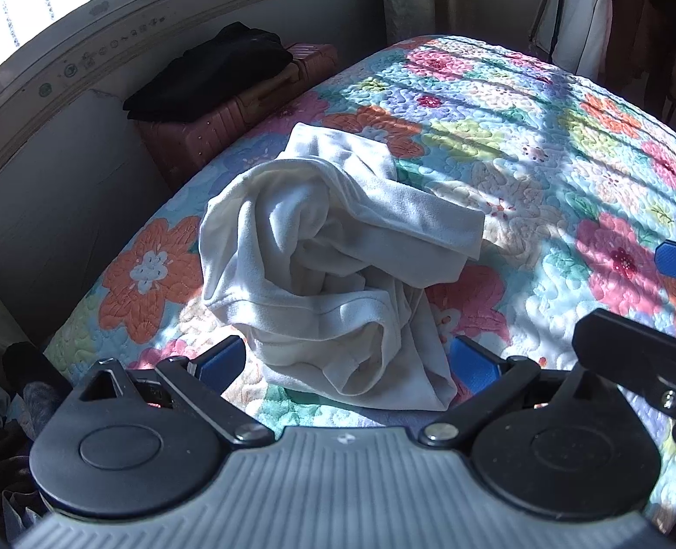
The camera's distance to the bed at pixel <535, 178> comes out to 37.8 cm.
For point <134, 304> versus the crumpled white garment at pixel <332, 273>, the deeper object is point <134, 304>.
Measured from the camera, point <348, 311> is 24.7 cm away.
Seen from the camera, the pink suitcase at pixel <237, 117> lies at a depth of 49.5 cm.
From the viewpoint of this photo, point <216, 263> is 26.2 cm away.
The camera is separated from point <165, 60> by 54.4 cm.
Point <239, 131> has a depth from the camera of 50.9 cm.
